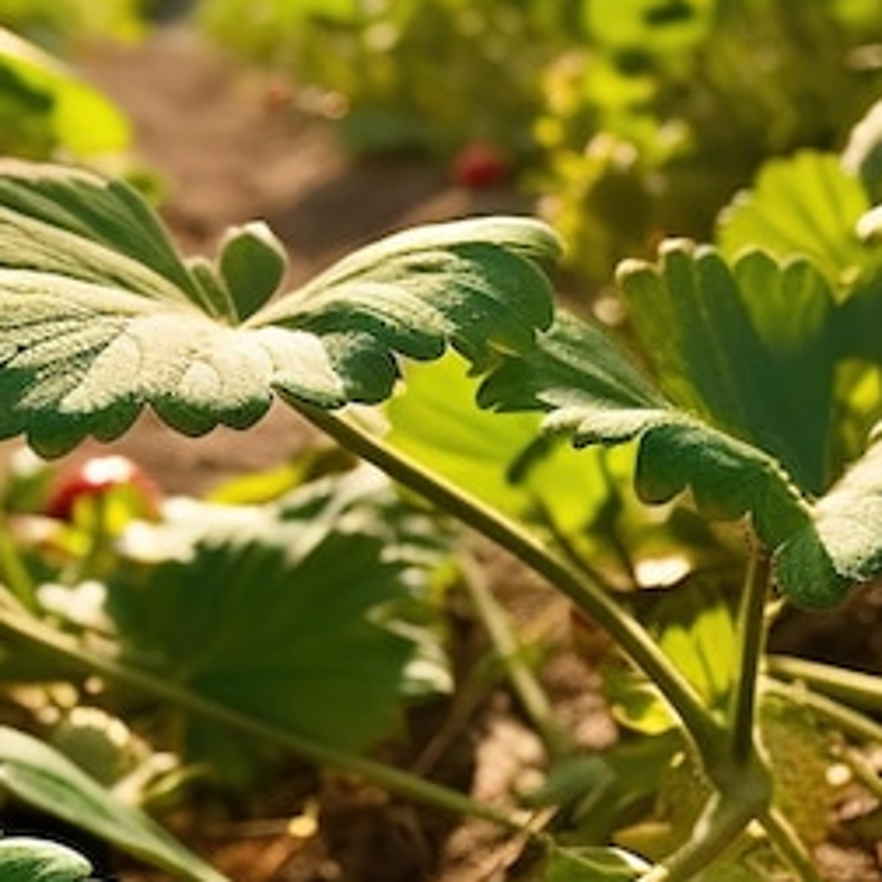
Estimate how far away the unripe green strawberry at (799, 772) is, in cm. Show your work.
Endpoints: (781, 697), (812, 849)
Actual size ≈ 2.1 cm
Size in pixels = √((812 − 781)² + (849 − 697)²) = 155 px
Focal length ≈ 1760 px
Depth = focal length × actual size ÷ size in pixels = 1760 × 2.1 ÷ 155 = 23.8 cm
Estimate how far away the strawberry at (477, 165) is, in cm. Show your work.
Endpoints: (450, 168), (512, 168)
Actual size ≈ 3.4 cm
Size in pixels = 512 − 450 = 62 px
Depth = focal length × actual size ÷ size in pixels = 1760 × 3.4 ÷ 62 = 96.5 cm
